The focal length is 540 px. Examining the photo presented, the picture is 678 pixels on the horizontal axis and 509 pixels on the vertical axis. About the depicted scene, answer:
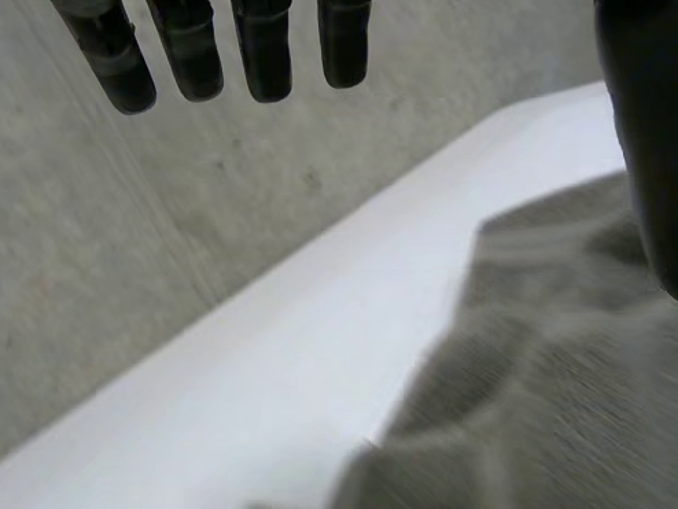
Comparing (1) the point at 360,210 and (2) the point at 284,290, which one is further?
(1) the point at 360,210

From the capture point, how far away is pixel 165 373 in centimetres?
58.0

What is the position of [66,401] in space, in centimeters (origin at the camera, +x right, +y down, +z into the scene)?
(-30.7, 16.6, 61.8)

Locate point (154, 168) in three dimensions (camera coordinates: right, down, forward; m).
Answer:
(-0.225, -0.106, 0.666)

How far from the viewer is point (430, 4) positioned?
902 mm

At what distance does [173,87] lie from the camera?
2.218 feet

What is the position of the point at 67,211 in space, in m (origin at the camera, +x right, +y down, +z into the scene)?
(-0.305, -0.048, 0.616)

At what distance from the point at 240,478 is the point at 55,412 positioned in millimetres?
368

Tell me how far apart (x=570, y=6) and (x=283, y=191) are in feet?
2.62

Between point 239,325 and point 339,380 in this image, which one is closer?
point 339,380

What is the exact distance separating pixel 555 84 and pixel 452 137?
31.5cm

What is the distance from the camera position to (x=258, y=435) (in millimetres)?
382

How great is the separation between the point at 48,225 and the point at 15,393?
18.4cm

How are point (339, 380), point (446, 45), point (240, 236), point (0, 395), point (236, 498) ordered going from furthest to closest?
point (446, 45) → point (240, 236) → point (0, 395) → point (339, 380) → point (236, 498)

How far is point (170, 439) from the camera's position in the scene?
1.436 ft

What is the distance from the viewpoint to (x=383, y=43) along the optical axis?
0.85 m

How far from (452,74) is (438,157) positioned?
0.541 ft

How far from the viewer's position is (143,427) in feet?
1.59

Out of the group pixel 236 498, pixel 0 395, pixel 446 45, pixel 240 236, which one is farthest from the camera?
pixel 446 45

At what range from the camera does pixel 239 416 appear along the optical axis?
418 millimetres

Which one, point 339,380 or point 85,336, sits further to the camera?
point 85,336

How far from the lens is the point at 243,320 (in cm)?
61.2

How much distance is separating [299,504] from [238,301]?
41.2 centimetres
